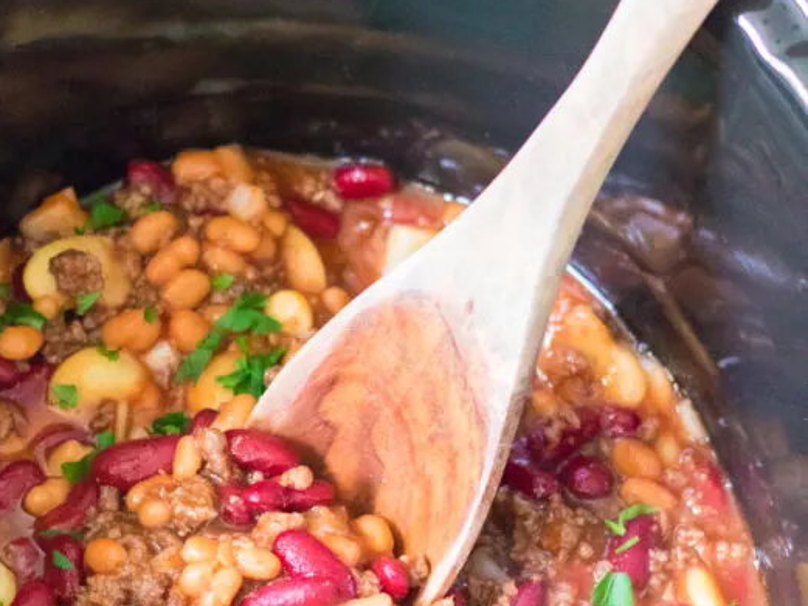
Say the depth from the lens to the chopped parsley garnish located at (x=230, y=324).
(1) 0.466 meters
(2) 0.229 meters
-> 1
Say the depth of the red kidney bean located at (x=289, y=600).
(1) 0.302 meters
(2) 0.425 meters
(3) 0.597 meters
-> 2
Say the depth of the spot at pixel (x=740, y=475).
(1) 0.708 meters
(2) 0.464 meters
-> 2
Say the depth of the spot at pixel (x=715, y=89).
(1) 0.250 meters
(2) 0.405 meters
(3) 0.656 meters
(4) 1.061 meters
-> 2
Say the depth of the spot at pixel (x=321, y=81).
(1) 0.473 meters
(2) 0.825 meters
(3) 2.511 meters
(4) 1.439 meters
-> 1
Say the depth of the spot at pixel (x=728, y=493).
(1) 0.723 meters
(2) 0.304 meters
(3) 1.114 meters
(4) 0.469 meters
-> 4
